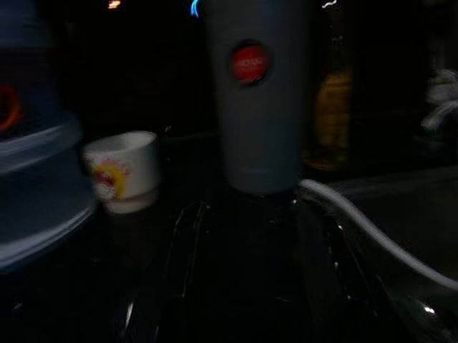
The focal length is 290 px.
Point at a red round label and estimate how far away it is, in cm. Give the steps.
Location: (250, 62)
Opposite edges: (248, 46), (253, 82)
Size in pixels = √((253 − 248)² + (82 − 46)²) = 36 px
Actual size ≈ 4.0 cm
Depth = focal length × actual size ÷ size in pixels = 290 × 4.0 ÷ 36 = 32.2 cm
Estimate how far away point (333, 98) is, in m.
0.41
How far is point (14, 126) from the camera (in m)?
0.28
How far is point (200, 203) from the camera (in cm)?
10.6
